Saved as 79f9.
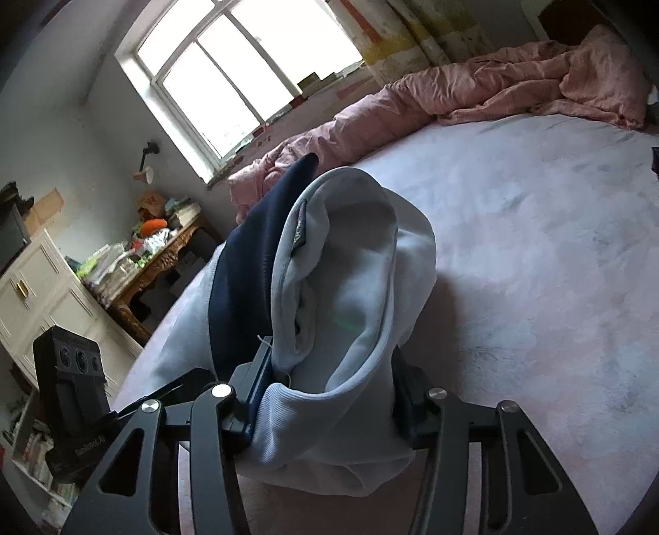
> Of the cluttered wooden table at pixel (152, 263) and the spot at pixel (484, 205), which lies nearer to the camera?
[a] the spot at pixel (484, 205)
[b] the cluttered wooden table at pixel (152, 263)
a
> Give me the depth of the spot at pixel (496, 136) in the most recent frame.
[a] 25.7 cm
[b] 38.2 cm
b
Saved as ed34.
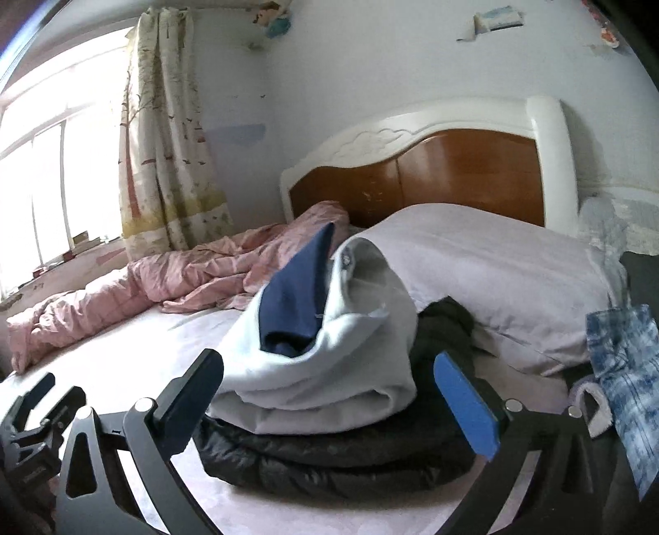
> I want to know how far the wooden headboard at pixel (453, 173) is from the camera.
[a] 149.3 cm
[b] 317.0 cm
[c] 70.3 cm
c
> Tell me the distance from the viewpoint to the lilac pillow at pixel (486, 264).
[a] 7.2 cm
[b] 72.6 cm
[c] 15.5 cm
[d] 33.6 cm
d
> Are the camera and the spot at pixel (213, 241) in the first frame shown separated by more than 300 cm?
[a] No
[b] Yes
a
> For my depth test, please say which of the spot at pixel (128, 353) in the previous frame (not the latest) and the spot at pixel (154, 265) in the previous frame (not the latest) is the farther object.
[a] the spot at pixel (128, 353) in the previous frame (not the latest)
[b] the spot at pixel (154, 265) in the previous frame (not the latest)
b
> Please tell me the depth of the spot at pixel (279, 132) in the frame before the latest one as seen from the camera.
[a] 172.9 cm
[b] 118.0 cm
b
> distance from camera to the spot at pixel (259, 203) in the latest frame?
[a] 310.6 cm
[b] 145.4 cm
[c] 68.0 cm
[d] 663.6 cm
b
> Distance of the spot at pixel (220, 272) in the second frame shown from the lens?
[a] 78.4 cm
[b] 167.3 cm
a
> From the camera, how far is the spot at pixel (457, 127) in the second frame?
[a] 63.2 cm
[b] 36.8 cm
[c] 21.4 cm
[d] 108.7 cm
a
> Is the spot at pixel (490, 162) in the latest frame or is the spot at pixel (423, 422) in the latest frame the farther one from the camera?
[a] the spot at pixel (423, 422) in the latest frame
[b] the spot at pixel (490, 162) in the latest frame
b
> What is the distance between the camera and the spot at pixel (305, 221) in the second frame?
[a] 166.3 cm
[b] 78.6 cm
b
